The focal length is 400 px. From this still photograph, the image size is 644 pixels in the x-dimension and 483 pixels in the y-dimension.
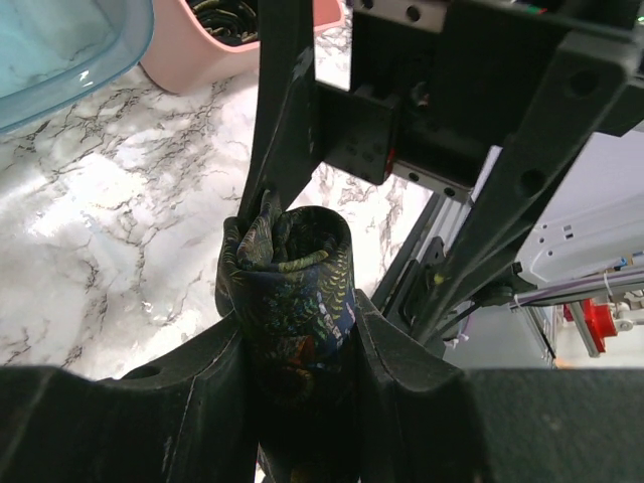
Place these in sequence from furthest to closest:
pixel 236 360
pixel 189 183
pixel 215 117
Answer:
pixel 215 117
pixel 189 183
pixel 236 360

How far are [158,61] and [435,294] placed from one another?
287 mm

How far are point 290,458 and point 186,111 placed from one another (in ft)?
1.05

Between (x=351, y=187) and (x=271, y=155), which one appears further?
(x=351, y=187)

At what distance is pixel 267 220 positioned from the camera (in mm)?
130

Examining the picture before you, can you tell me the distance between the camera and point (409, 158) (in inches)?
8.10

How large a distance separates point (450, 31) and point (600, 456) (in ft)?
0.48

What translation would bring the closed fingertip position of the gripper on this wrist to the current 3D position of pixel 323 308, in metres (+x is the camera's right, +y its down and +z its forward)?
(0.006, -0.004, -0.055)

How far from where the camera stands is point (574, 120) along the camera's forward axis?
120mm

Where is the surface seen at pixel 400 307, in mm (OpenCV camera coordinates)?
(101, 81, 522)

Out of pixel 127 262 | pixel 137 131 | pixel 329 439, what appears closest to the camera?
pixel 329 439

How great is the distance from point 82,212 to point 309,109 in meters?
0.18

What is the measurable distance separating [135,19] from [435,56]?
19.3 cm

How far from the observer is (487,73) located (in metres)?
0.14

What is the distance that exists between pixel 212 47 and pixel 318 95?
13.5cm

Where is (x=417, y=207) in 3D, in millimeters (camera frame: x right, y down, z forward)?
(150, -63, 641)

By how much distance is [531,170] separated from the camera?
0.436 ft

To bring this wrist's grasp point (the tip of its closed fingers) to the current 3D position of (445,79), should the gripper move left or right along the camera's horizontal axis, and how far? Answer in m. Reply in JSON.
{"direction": "right", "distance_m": 0.054}

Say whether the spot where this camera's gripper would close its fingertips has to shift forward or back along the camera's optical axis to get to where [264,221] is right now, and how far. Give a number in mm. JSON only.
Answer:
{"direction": "back", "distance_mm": 23}

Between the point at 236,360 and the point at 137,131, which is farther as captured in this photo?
the point at 137,131

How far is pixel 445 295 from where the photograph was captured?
14.8 cm

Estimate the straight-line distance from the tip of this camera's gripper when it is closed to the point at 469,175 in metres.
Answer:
0.10

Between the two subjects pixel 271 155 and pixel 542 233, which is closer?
pixel 271 155

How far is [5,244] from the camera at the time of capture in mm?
227

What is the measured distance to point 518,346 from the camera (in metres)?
0.83

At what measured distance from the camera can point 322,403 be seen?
100mm

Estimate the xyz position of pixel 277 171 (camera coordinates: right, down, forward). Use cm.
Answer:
(-2.2, -3.5, 18.4)
